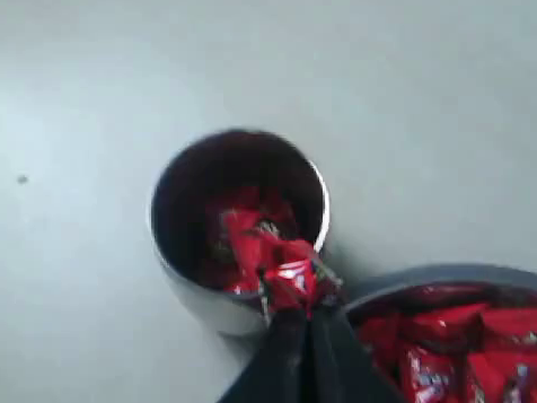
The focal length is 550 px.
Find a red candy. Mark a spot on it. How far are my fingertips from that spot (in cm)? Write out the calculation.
Where the fingertips would meet: at (309, 346), depth: about 12.0 cm
Red candy: at (424, 371), depth: about 23.9 cm
Forward = object depth - fingertip depth = 23.9 - 12.0 = 11.9 cm
Right of the fingertips: about 4.9 cm
Down from the fingertips: about 4.2 cm
Total distance = sqrt(forward^2 + right^2 + down^2) = sqrt(11.9^2 + 4.9^2 + 4.2^2) = 13.5 cm
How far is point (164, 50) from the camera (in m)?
0.324
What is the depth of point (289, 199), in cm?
24.7
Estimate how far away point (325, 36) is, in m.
0.329
